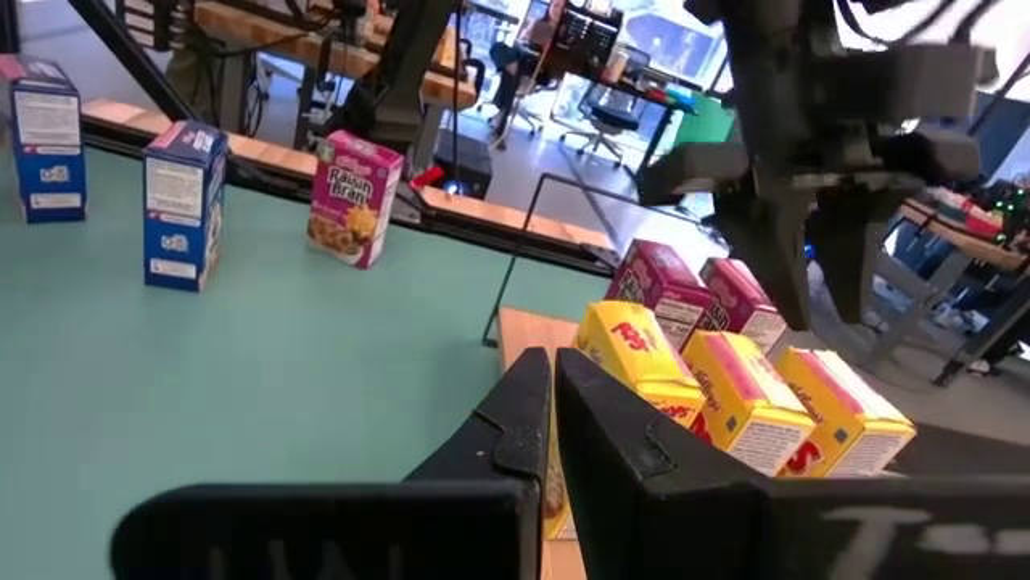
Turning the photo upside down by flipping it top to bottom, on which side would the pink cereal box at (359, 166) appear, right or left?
left
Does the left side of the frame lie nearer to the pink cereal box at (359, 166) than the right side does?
yes
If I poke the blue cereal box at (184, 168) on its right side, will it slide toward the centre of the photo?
no
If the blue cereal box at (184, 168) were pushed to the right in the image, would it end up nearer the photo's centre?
yes
